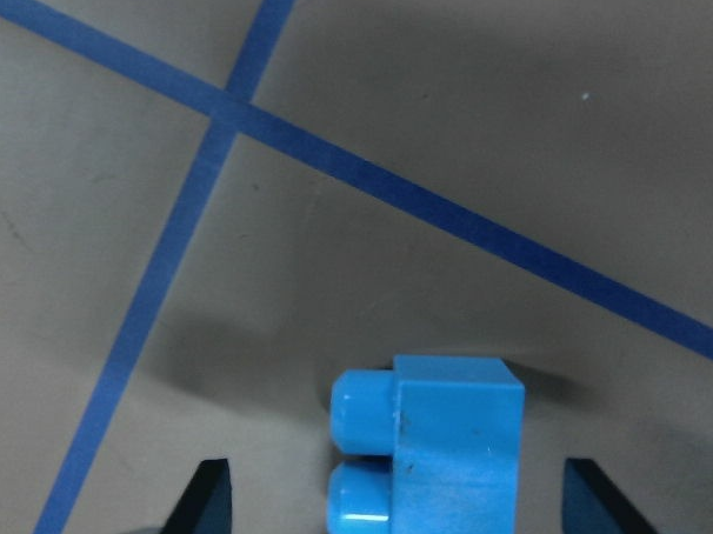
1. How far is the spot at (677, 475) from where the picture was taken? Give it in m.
About 0.19 m
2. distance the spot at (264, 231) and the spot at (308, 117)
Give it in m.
About 0.04 m
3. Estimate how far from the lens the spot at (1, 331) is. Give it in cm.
About 19 cm
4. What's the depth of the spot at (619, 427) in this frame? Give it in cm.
About 19 cm
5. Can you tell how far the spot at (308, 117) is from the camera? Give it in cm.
About 18 cm
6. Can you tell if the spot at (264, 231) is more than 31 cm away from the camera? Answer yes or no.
No
